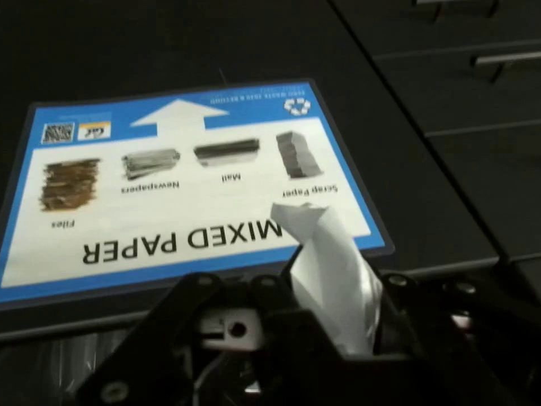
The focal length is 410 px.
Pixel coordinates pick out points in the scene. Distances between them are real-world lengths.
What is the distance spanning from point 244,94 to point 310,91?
0.070 metres

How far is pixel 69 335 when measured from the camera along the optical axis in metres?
0.268

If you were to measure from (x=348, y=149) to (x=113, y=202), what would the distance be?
0.208 metres

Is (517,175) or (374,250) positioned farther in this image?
(517,175)

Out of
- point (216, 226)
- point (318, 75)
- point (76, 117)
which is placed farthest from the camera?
point (318, 75)

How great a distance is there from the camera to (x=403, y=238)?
31.6 centimetres

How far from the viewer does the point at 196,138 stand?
1.240ft

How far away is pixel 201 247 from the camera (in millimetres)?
300

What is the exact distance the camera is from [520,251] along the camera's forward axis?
0.314 metres

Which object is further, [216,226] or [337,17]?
[337,17]

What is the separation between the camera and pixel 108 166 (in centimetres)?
35.0

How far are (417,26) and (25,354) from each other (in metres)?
0.594

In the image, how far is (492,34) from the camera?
529mm

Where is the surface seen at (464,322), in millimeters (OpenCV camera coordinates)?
(52, 33, 115)

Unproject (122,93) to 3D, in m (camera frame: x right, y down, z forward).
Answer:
(-0.154, -0.113, 0.421)

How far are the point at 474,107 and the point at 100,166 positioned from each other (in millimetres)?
364

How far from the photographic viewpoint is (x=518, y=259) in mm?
311
